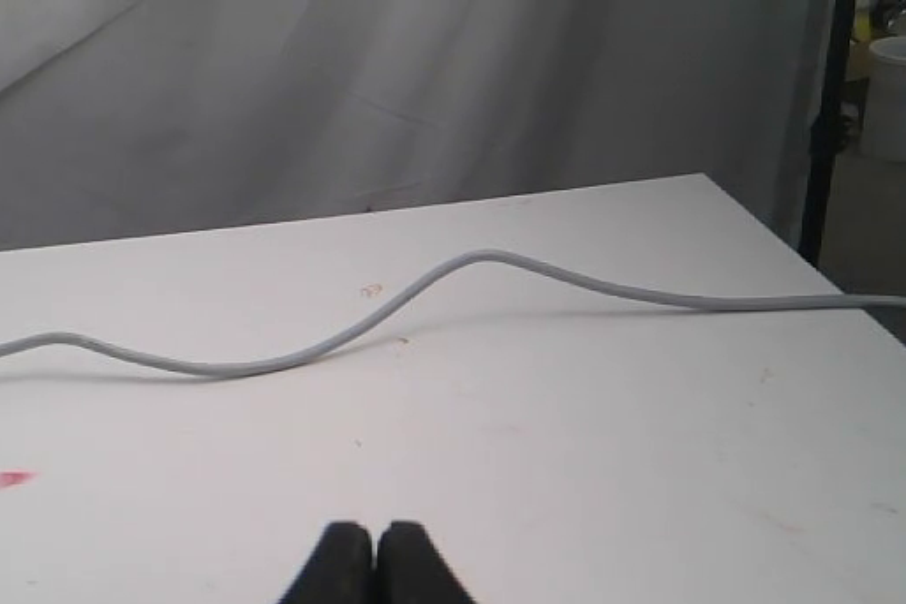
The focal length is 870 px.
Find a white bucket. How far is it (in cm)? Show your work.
Location: (898, 92)
Endpoints: (894, 37), (894, 161)
Size in the image = 161 − 37 = 124 px
Real size ≈ 39.3 cm
Depth = focal length × real size ÷ size in the image = 870 × 39.3 ÷ 124 = 275.7 cm
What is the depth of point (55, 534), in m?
0.400
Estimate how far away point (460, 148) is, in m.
0.966
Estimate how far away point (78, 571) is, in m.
0.380
